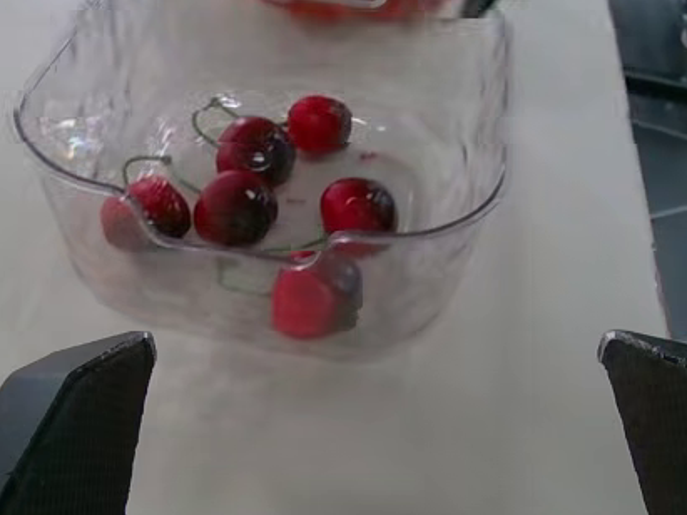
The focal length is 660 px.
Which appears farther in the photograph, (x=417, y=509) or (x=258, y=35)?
(x=258, y=35)

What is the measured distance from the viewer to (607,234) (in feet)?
0.941

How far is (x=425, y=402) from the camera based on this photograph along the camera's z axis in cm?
22.2

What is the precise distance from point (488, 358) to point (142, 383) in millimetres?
166

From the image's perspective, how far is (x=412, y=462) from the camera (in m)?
0.206

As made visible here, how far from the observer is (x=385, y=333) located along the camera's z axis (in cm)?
23.8

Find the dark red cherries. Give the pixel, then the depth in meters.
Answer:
(238, 208), 0.246 meters

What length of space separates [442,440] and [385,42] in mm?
234

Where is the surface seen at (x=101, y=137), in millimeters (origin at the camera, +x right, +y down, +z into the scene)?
(-106, -52, 288)

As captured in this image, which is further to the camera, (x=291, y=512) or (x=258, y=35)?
(x=258, y=35)

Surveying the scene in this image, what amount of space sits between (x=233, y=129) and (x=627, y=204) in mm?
178

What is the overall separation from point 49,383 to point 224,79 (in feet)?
0.912

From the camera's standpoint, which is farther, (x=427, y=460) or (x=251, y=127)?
(x=251, y=127)

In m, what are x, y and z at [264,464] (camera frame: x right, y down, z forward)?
(-0.025, 0.065, 0.201)

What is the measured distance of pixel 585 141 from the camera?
330mm

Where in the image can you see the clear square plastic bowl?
[462, 102]

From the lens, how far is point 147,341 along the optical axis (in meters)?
0.096

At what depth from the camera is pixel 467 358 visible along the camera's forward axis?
0.235 meters

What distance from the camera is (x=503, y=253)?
27.2cm
